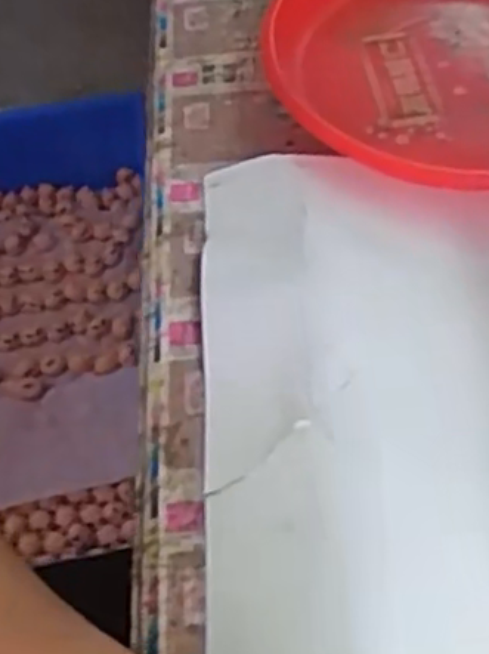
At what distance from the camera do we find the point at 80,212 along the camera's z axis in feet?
4.130

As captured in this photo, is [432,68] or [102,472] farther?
[102,472]

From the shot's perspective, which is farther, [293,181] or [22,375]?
[22,375]

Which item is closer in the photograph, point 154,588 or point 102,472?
point 154,588

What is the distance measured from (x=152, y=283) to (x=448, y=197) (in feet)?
0.557

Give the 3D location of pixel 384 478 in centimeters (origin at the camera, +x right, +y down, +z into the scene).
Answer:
(6.3, 6.7, 40.5)

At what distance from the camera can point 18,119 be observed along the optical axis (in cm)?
122.4

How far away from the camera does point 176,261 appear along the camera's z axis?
0.491m

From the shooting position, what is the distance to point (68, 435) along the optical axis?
103.9cm

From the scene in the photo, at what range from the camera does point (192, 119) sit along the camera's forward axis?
552 mm

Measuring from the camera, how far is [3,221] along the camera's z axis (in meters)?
1.271

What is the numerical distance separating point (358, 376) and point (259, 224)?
4.39 inches

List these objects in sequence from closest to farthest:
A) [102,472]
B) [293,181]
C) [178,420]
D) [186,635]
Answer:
[186,635], [178,420], [293,181], [102,472]

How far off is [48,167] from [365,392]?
0.936 metres

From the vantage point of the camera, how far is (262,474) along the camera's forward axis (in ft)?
1.354

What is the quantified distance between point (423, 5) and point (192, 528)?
393 mm

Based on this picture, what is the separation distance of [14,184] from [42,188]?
0.131 ft

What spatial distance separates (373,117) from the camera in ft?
1.719

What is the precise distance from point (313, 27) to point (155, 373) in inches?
10.70

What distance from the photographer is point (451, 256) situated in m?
0.457

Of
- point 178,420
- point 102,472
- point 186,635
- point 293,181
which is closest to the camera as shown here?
point 186,635

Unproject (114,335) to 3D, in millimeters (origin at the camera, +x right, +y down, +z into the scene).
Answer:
(-161, 9, 1112)

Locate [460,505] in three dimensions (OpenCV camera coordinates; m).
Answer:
(0.095, 0.078, 0.398)
